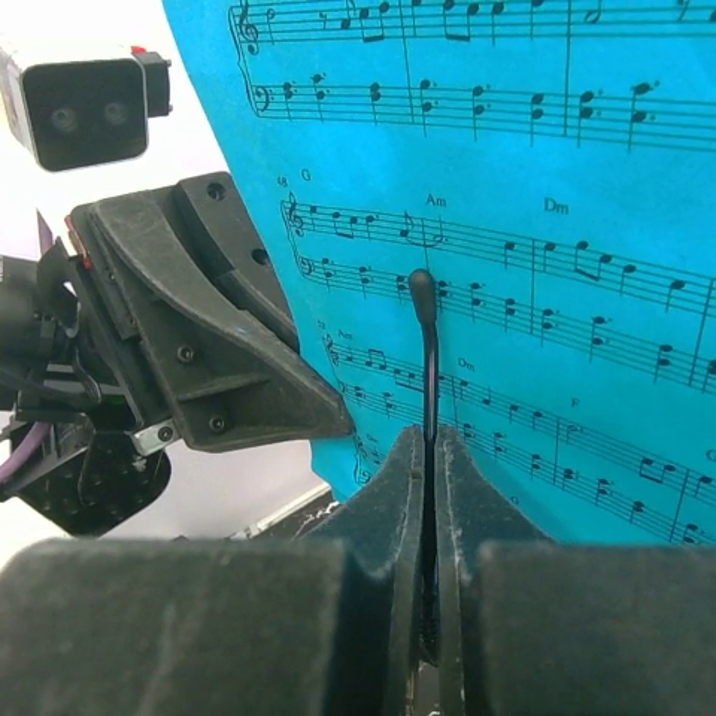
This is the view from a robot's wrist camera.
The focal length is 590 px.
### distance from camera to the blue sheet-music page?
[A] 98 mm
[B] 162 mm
[A]

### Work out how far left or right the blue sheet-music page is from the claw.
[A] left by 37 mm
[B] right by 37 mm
[B]

